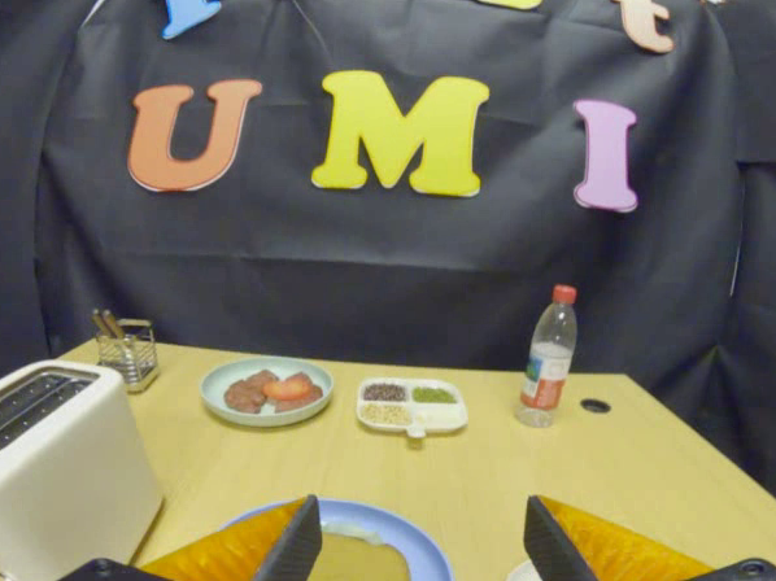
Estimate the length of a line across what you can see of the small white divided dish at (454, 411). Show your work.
Real span: about 16.3 cm
Edges: (356, 406), (466, 410)
Span in pixels = sqrt((466 - 356)^2 + (410 - 406)^2) = 110 px
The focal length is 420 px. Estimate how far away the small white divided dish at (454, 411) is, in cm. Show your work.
Depth = focal length * real span / span in pixels = 420 * 16.3 / 110 = 62.2 cm
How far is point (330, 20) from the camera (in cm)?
69.7
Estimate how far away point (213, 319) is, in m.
0.84
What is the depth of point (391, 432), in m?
0.55
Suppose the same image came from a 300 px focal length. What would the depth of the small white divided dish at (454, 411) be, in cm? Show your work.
Depth = focal length * real span / span in pixels = 300 * 16.3 / 110 = 44.5 cm
